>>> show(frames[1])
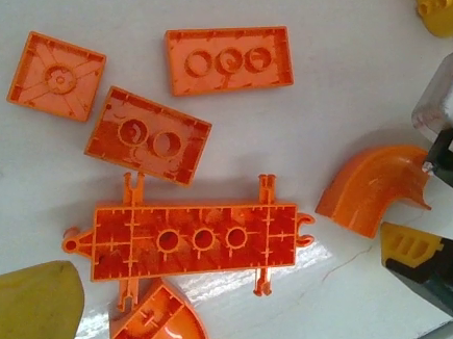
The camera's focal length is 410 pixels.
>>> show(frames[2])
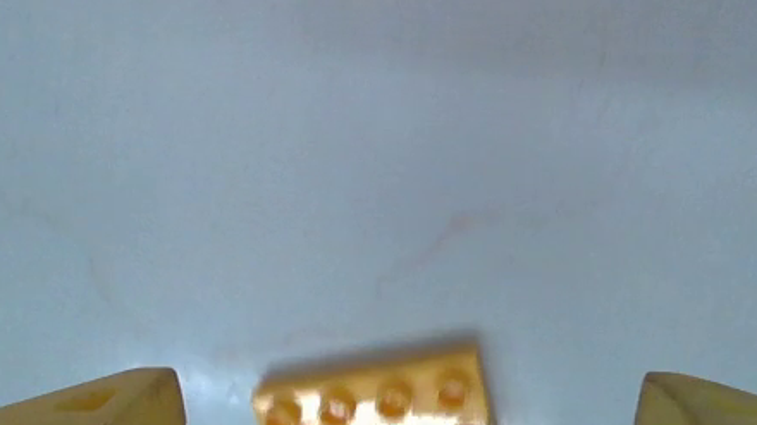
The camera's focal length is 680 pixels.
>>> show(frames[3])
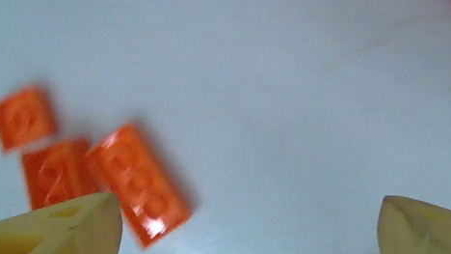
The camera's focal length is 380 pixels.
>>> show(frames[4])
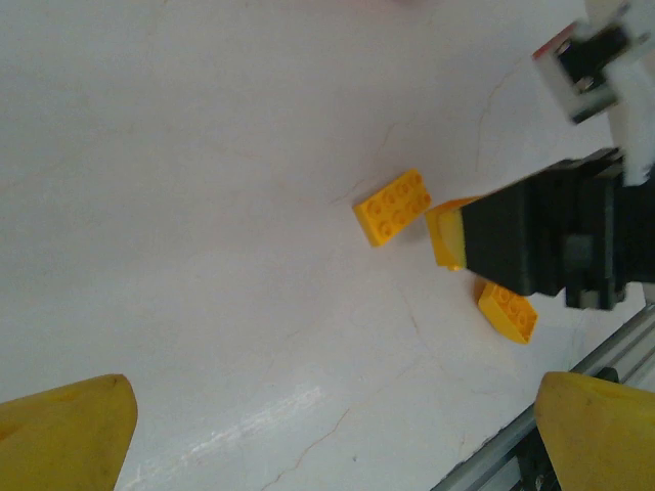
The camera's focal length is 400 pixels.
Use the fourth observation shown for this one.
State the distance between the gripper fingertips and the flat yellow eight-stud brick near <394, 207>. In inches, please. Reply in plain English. Distance is 8.0 in.
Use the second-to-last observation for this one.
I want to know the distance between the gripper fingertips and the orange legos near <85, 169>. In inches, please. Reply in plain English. The orange legos near <85, 169> is 6.1 in away.
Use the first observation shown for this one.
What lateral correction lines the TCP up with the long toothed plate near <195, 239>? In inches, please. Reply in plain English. Best guess: 1.6 in left.
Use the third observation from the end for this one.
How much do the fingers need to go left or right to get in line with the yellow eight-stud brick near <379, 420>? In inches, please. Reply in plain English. Just about 0.3 in left.
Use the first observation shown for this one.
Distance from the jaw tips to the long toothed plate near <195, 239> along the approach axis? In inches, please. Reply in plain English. 3.3 in forward.
